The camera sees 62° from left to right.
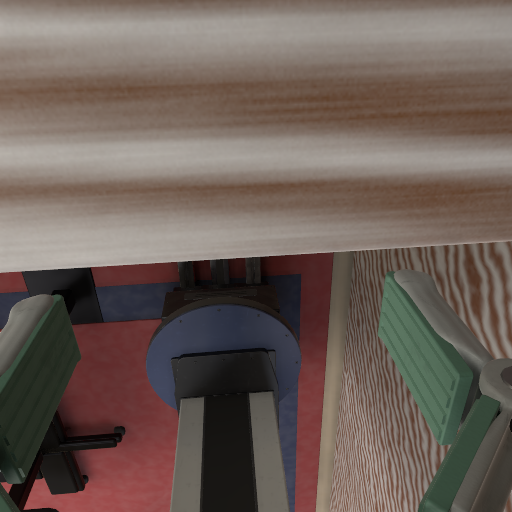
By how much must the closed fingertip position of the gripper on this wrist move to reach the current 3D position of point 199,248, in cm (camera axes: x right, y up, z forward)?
(-1.9, 2.2, 7.1)

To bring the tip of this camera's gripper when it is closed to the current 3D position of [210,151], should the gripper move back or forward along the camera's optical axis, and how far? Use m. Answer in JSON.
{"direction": "forward", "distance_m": 0.048}

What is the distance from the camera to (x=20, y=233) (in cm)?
19.5

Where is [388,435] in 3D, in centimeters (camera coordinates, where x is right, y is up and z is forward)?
(34.1, -46.2, 110.1)

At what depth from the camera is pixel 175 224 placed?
199 mm

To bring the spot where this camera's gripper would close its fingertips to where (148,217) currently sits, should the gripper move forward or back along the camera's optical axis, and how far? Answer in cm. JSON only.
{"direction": "forward", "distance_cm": 6.1}

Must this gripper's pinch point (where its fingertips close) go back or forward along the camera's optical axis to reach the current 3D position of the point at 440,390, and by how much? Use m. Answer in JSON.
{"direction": "back", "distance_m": 0.035}

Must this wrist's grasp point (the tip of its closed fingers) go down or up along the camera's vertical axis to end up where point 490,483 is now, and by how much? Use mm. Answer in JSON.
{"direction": "down", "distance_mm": 23}

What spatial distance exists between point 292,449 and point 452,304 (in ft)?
4.095

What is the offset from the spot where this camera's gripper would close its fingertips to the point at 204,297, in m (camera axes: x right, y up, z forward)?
(-0.138, -0.100, 1.084)

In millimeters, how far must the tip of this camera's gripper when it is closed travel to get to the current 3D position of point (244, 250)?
77

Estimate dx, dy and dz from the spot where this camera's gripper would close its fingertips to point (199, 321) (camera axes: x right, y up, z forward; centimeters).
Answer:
(-13.8, -15.2, 97.7)

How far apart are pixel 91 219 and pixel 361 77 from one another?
0.132 metres

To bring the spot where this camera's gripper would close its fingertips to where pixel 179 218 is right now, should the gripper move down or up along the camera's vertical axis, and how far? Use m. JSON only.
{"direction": "up", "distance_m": 0.035}

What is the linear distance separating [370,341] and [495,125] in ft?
3.545

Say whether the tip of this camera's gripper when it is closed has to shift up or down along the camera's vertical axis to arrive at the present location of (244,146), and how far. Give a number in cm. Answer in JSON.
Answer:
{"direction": "up", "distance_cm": 6.5}

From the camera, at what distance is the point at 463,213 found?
20.7cm

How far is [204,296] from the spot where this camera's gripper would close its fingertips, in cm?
110.1

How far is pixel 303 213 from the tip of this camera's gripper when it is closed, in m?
0.082

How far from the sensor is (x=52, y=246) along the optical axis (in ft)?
0.655
